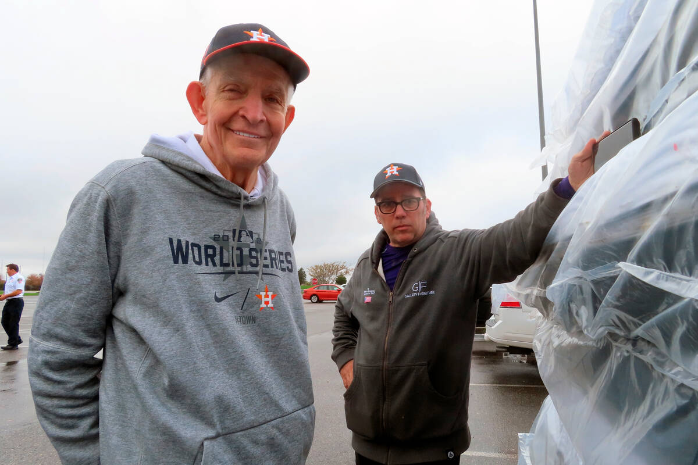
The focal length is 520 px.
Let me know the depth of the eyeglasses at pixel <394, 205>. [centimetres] 168.1 centimetres
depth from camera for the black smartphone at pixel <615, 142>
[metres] 0.891 metres
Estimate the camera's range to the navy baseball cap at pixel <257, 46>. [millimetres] 1072 millimetres
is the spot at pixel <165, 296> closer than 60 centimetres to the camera no
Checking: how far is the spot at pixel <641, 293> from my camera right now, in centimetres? 73.2 centimetres
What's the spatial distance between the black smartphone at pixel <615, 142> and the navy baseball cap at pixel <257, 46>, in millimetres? 703 millimetres
